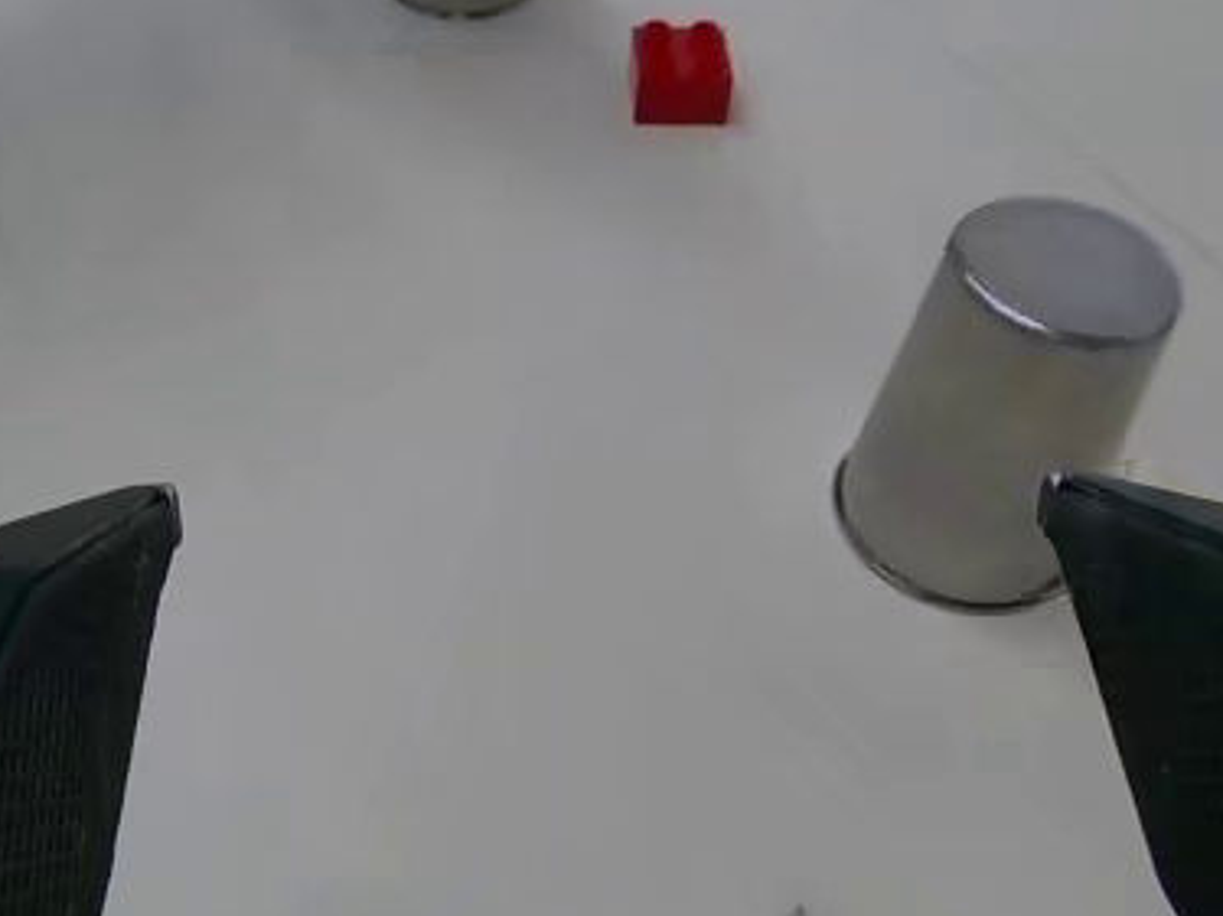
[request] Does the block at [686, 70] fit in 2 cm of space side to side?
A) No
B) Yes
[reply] A
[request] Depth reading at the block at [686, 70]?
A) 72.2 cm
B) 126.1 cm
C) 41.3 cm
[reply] C
